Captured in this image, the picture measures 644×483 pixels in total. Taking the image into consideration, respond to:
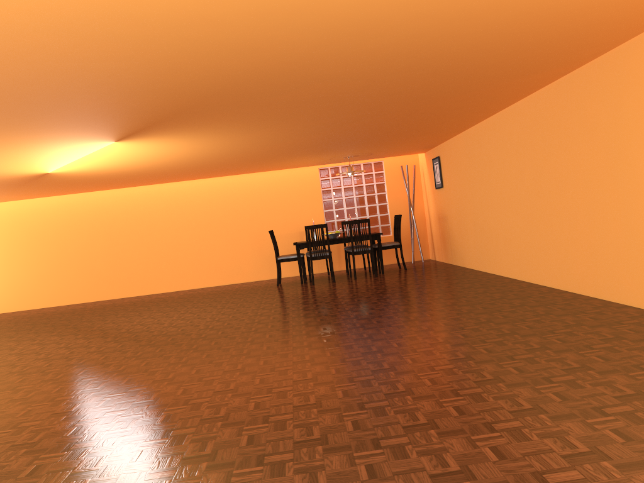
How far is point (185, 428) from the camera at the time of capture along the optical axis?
2.43 meters

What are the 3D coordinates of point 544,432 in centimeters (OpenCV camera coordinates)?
(77, 66, 194)

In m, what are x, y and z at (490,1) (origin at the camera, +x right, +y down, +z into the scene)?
(0.76, -1.08, 2.51)

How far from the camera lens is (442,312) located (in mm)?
4415

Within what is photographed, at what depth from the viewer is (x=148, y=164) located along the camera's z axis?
634 cm

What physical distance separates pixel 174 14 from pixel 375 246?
5.95 meters

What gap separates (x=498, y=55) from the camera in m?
3.46

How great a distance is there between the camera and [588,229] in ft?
13.9

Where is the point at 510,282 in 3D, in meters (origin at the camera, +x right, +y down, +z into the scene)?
(1.89, 0.41, 5.59)

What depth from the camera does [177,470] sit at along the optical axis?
1998 mm

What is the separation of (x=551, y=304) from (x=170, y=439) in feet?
9.91

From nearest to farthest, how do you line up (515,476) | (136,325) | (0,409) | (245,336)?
1. (515,476)
2. (0,409)
3. (245,336)
4. (136,325)

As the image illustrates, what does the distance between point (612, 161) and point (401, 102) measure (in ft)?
5.37

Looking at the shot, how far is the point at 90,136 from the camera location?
4.39m

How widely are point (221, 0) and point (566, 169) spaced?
3293 mm

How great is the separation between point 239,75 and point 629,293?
9.65 feet

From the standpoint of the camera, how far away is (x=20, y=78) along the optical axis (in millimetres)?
2784

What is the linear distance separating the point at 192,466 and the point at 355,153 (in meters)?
6.08

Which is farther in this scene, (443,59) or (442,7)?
(443,59)

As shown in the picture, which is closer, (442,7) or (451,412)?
(451,412)

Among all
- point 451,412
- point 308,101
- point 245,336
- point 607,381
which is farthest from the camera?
point 245,336

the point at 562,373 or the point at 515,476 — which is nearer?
the point at 515,476

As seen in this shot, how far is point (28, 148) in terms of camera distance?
4.59 meters
